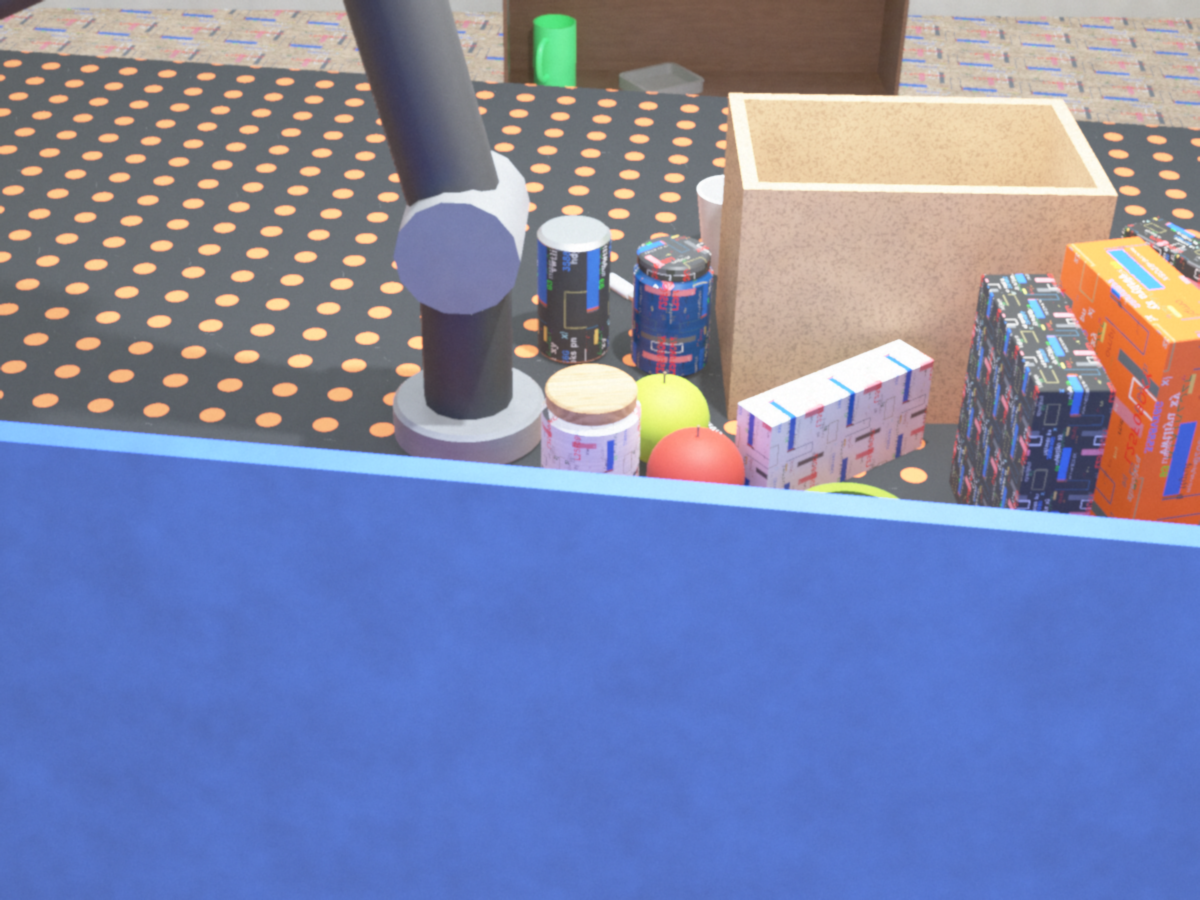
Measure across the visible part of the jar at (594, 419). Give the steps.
Actual size ≈ 7.7 cm
Opposite edges: (541, 417), (640, 421)
Size in pixels = √((640 - 541)² + (421 - 417)²) = 99 px
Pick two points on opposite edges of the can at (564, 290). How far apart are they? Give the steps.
Actual size ≈ 6.4 cm
Opposite edges: (537, 290), (609, 290)
Size in pixels = 609 - 537 = 72 px
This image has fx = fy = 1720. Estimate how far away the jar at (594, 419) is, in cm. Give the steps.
Distance from the camera = focal length × actual size / size in pixels = 1720 × 7.7 / 99 = 133.8 cm
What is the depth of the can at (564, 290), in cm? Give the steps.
Distance from the camera = focal length × actual size / size in pixels = 1720 × 6.4 / 72 = 152.9 cm
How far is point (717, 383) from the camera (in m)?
1.55
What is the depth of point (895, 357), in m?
1.43
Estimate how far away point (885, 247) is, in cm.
140.9
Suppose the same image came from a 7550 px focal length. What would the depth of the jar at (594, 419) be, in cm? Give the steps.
Distance from the camera = focal length × actual size / size in pixels = 7550 × 7.7 / 99 = 587.2 cm
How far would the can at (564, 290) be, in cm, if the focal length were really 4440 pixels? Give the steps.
Distance from the camera = focal length × actual size / size in pixels = 4440 × 6.4 / 72 = 394.7 cm
